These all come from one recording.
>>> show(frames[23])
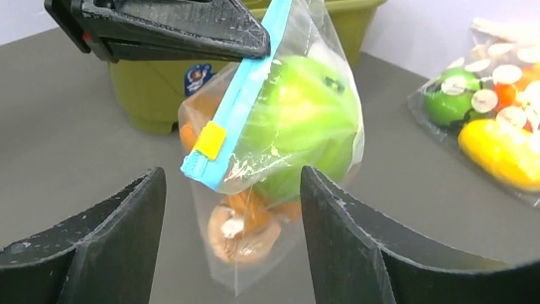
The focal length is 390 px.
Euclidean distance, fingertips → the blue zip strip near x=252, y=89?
4.2 centimetres
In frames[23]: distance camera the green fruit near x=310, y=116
17.9 centimetres
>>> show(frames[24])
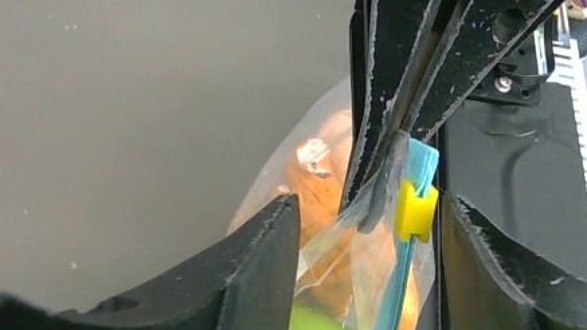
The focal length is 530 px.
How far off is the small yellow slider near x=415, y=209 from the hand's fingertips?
1.6 centimetres
